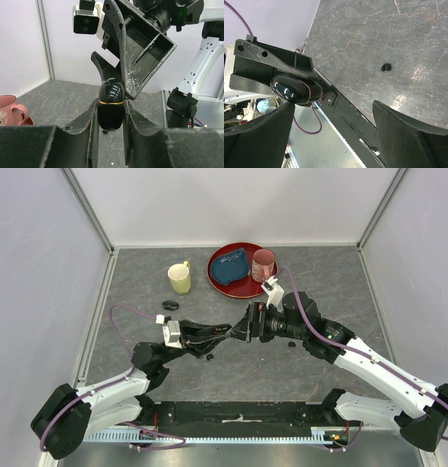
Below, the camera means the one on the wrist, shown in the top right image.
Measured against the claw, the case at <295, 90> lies left.
